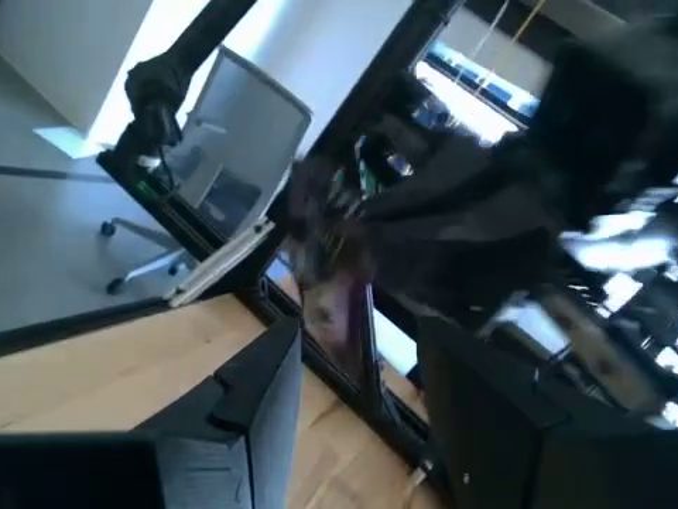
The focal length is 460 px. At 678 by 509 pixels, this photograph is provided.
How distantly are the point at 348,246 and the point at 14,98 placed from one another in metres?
3.187

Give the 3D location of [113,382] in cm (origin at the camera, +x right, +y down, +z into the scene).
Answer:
(-17.7, 10.0, 35.1)

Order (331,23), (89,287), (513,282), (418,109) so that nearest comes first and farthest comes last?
1. (513,282)
2. (418,109)
3. (89,287)
4. (331,23)

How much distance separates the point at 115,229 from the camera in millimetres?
2101

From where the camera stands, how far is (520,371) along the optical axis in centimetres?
7.6

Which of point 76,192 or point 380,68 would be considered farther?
point 76,192

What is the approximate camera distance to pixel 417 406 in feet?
2.024

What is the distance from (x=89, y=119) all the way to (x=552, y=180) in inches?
118.92

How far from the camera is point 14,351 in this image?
0.316m

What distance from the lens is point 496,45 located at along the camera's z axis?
2661 millimetres

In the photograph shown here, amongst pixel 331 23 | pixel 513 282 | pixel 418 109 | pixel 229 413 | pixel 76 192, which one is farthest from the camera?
pixel 331 23

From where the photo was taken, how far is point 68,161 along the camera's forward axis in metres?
2.362

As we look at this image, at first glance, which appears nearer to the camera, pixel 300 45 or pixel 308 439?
pixel 308 439

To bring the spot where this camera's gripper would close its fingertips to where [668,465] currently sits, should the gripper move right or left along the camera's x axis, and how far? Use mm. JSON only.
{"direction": "right", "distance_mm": 22}

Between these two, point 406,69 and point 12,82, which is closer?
point 406,69

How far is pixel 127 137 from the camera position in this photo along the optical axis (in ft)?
2.046

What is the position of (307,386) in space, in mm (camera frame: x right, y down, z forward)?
(-37, 150, 519)

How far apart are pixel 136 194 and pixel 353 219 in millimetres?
551

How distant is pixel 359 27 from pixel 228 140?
129.1 cm

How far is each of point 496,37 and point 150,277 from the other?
7.545ft

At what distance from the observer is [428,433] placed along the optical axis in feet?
1.849

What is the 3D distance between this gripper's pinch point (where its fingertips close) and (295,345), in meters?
0.026

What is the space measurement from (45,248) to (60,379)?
1.684 m

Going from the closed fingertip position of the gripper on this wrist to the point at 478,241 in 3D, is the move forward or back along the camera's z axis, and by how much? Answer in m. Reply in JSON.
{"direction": "forward", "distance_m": 0.066}

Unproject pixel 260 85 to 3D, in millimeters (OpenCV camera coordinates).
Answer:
(-290, -622, 1676)

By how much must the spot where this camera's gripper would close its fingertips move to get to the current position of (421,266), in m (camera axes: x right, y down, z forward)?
(0.025, -0.014, 0.067)

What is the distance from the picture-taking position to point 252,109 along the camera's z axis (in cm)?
170.5
